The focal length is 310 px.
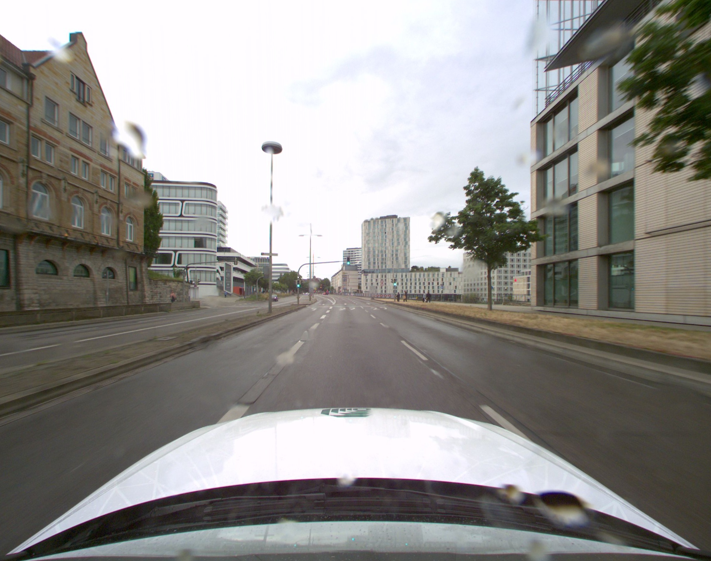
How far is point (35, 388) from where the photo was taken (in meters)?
4.50

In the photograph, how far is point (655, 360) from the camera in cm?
582

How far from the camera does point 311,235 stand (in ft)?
191

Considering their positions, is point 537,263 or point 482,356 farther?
point 537,263

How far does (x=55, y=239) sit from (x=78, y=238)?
2983mm

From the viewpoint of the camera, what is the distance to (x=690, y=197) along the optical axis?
13975 millimetres

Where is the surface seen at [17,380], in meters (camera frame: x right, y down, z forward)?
(-5.62, 1.65, 4.76)

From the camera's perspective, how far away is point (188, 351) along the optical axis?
8.33 m

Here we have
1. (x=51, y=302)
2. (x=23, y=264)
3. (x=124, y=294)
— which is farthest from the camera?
(x=124, y=294)

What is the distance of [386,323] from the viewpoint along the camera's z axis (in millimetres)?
15707

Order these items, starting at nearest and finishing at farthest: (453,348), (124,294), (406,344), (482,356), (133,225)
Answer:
(482,356), (453,348), (406,344), (124,294), (133,225)

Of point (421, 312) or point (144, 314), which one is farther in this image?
point (144, 314)

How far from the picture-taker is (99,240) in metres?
25.2

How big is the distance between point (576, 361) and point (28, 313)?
23671 mm

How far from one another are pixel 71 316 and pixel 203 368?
18191 millimetres

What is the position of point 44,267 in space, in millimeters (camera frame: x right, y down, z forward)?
(-21242, -867, 19902)

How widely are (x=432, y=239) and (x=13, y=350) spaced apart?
21706 mm

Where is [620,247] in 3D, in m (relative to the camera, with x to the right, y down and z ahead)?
(14.18, -1.74, 17.28)

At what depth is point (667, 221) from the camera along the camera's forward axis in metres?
14.8

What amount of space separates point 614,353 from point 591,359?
430 mm

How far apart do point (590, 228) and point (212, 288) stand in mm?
64412

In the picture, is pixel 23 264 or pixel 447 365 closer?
pixel 447 365

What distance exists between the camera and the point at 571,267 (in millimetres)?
23596
